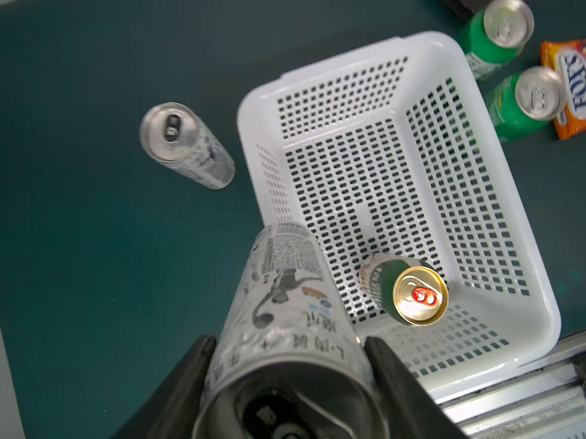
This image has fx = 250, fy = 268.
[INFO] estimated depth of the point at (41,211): 36.4 centimeters.
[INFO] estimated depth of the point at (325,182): 35.5 centimeters.
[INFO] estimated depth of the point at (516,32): 24.8 centimeters.
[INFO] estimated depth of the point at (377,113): 35.0 centimeters.
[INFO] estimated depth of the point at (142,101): 36.8 centimeters.
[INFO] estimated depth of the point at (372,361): 7.1 centimeters.
